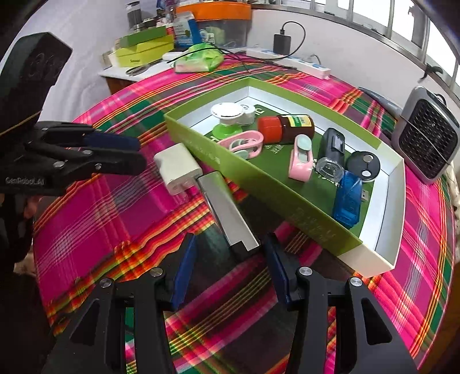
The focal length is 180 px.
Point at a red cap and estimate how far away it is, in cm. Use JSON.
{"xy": [270, 126], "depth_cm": 15.7}
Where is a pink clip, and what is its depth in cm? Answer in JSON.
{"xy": [301, 165], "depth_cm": 13.7}
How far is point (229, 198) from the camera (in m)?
0.135
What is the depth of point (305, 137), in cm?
15.6
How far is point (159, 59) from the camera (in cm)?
45.7
